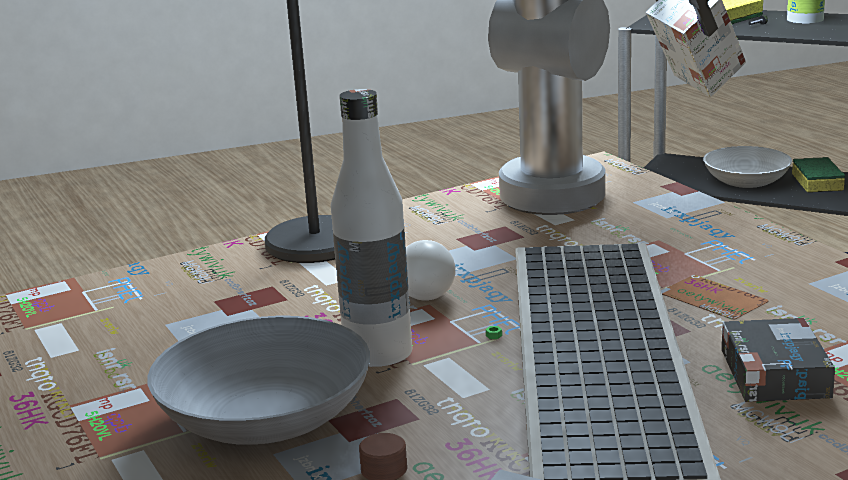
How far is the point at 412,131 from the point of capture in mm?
4240

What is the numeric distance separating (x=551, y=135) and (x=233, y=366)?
1.590 ft

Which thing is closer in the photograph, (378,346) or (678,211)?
(378,346)

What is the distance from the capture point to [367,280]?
3.403 feet

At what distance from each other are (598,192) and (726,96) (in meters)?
3.187

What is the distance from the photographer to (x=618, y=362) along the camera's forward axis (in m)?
1.014

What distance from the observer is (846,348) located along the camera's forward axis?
105.0cm

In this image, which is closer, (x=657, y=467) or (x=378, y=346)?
(x=657, y=467)

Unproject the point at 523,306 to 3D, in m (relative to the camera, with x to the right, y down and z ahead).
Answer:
(0.090, 0.060, 1.129)

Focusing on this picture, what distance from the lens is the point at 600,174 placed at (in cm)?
138.6

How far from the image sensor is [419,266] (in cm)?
115.3

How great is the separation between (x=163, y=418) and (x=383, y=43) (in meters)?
3.304

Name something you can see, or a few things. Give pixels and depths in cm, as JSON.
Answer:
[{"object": "box", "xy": [777, 360], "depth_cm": 98.0}]

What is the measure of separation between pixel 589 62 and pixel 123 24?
9.449ft

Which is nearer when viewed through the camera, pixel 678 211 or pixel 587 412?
pixel 587 412

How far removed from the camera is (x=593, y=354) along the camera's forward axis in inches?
40.53

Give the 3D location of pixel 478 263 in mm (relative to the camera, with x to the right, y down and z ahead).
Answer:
(55, 24, 1260)

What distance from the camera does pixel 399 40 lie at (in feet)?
13.852
